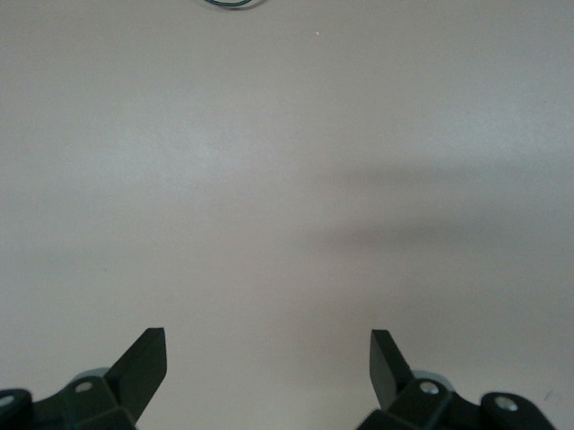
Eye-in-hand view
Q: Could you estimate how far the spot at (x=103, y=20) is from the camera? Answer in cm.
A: 52.6 centimeters
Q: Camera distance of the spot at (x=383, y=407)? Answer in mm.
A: 107 millimeters
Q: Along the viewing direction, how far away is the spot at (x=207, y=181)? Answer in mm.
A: 550 millimeters
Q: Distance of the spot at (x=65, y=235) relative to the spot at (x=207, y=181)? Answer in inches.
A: 10.1 inches
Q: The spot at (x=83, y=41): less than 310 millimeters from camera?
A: No
